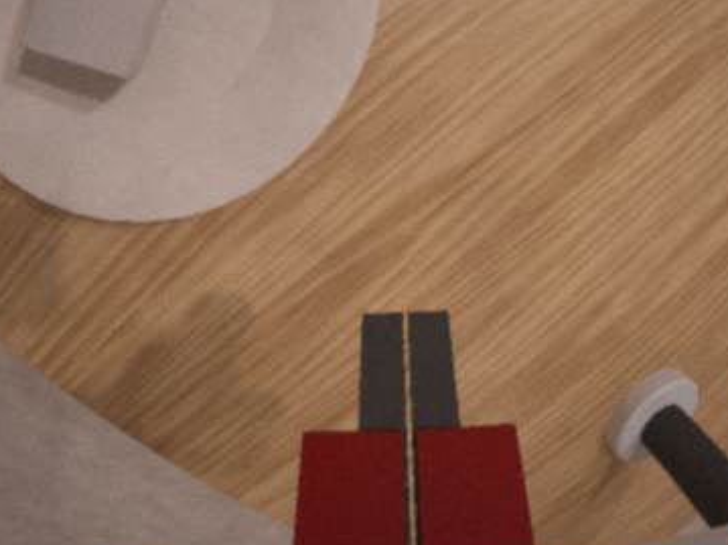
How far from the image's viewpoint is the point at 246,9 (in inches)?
8.02

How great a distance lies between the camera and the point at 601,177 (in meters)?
0.289

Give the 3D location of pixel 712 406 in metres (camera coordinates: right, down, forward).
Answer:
(0.344, 0.138, 0.448)

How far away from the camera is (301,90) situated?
0.216 metres

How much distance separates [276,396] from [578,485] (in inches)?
11.89

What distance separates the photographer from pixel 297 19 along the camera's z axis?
20.7 centimetres

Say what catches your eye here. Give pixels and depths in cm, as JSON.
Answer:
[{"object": "plate", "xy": [209, 59], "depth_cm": 21.0}]

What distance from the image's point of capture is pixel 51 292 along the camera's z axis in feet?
0.795

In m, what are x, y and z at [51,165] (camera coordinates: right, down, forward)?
(-0.135, -0.044, 0.202)

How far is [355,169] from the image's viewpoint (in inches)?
9.96

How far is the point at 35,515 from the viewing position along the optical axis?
1122 mm

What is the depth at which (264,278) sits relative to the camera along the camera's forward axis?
268mm
